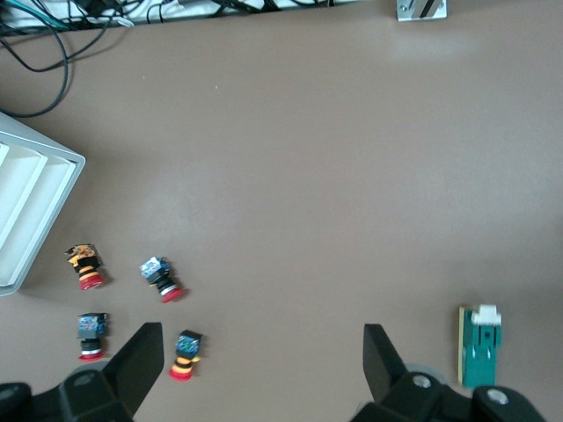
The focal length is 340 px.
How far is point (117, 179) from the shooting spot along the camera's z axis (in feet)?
2.03

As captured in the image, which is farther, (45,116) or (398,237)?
(45,116)

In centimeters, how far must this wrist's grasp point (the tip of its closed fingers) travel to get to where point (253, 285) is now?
43.1

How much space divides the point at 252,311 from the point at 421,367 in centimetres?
29.6

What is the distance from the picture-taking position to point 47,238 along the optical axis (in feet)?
2.06

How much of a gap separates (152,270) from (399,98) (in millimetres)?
512

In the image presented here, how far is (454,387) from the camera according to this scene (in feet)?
1.81

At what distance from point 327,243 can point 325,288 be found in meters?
0.08

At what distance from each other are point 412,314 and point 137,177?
534mm

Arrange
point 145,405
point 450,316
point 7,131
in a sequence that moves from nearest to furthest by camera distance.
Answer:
point 7,131 < point 450,316 < point 145,405

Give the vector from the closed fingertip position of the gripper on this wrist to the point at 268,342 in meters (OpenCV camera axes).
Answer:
(-0.016, 0.157, 0.419)

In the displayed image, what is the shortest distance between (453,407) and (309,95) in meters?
0.56

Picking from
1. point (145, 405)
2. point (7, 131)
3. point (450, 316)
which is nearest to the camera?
point (7, 131)

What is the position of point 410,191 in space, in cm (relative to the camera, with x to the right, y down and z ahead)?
(21.1, -4.0, 57.0)

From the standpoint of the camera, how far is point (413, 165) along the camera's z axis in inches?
22.46

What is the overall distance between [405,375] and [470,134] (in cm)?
56.1

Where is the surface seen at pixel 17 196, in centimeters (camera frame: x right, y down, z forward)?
(-42.2, -2.9, 53.4)

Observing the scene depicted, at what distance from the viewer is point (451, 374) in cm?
55.3

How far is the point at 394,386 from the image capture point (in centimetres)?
10.5

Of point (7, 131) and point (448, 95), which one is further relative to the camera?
point (448, 95)

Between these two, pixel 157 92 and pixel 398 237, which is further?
pixel 157 92

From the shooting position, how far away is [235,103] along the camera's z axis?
23.74 inches

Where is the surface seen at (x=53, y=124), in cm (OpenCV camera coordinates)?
(-43.4, -17.0, 63.4)

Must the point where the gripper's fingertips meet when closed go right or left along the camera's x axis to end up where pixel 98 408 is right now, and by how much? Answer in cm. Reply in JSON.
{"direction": "left", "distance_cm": 3.8}

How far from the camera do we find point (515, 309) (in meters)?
0.55

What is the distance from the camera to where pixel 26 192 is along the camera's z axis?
0.54m

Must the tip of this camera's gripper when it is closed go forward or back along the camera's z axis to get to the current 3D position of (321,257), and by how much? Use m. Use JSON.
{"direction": "forward", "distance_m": 0.415}
